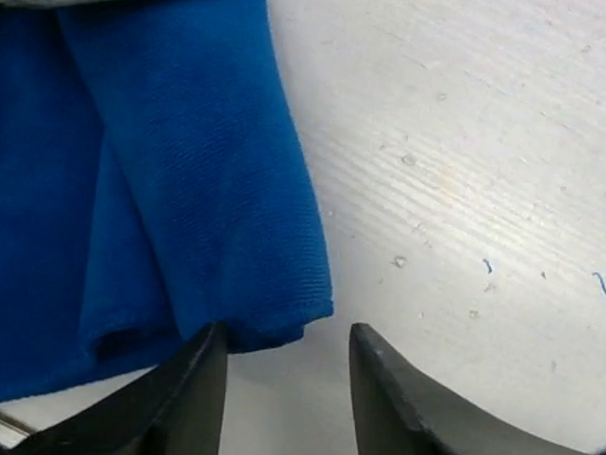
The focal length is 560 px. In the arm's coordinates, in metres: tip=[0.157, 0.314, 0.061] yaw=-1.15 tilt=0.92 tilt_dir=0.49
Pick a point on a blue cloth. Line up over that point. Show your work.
Blue cloth: pixel (70, 188)
Going straight down, the gripper lands at: (288, 335)
Error right in the picture ≈ -0.075 m
Error up in the picture ≈ 0.046 m
Picture right, in the arm's axes = (cos(yaw), sin(yaw)) = (cos(-1.15), sin(-1.15)) = (0.408, -0.913)
Picture up, in the arm's axes = (-sin(yaw), cos(yaw)) = (0.913, 0.408)
Move = error right × picture right + error up × picture up = -0.075 × (0.408, -0.913) + 0.046 × (0.913, 0.408) = (0.011, 0.087) m
Goal = tip + move = (0.157, 0.314) + (0.011, 0.087) = (0.168, 0.401) m
Distance to move = √(0.011² + 0.087²) = 0.088 m
Lined up to begin with (within 0.02 m)? 0.088 ≥ 0.02, so no
